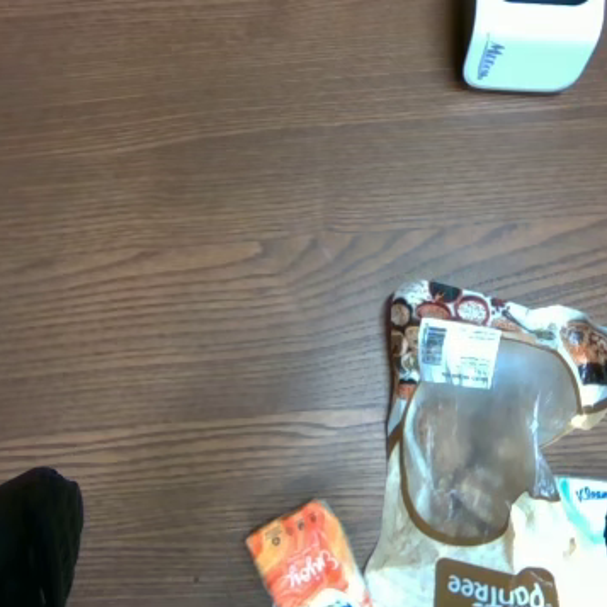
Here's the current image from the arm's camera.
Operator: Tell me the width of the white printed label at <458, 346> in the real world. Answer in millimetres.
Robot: 46
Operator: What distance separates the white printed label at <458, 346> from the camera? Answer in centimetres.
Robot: 32.5
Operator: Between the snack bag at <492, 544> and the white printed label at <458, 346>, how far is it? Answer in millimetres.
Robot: 113
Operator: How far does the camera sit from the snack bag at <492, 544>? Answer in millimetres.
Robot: 308
